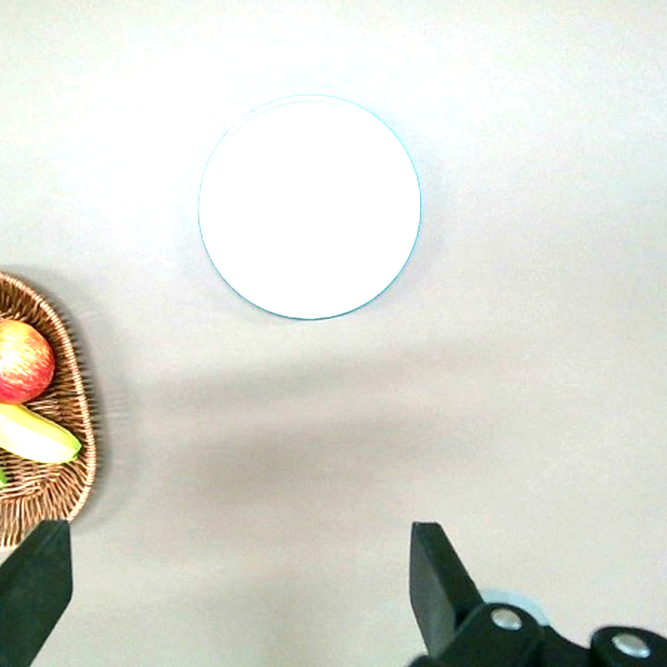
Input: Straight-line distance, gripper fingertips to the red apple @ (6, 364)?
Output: 393 mm
